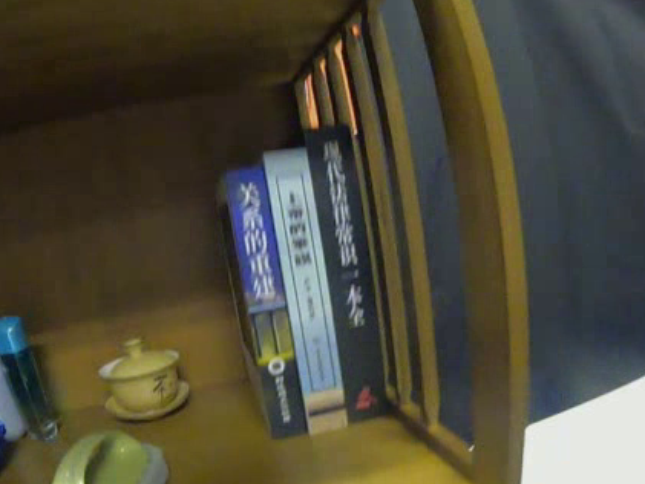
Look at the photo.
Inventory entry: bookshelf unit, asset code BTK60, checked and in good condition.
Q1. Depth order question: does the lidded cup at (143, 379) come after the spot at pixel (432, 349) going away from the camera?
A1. Yes.

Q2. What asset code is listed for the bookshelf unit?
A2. The listed asset code is BTK60.

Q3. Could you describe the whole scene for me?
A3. Three books with Chinese writing on their spines stand upright on a wooden shelf, next to a slatted wooden side. To their left are a yellowish lidded cup on a saucer, a green ceramic piece and a bottle with a blue cap. Beyond the slats there is a dark surface, with a white area in the lower right corner.

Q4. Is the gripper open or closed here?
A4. No gripper is visible.

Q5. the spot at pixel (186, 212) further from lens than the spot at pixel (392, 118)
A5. Yes.

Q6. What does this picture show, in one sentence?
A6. It shows a wooden shelf holding three upright books, a lidded cup on a saucer and a few other small items.

